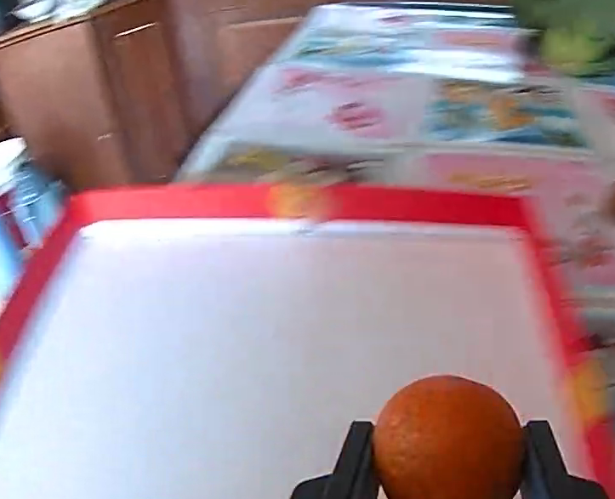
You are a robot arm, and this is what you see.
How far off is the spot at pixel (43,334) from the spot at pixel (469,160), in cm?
roughly 28.3 cm

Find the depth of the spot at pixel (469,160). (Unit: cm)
roughly 34.0 cm

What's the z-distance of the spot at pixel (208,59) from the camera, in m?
roughly 1.417 m

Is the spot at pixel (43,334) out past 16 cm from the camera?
yes

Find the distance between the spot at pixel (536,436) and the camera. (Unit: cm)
roughly 9.2 cm

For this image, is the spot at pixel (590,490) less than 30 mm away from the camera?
no

